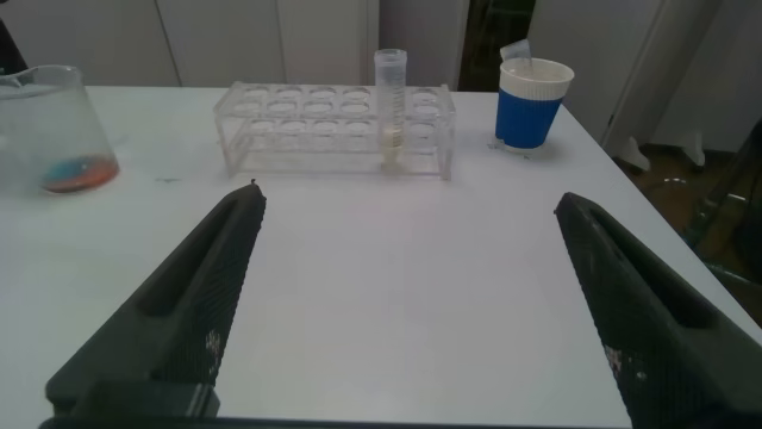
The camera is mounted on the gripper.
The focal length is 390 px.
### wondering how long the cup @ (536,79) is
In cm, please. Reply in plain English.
Physically, the cup @ (536,79) is about 10.3 centimetres in length.

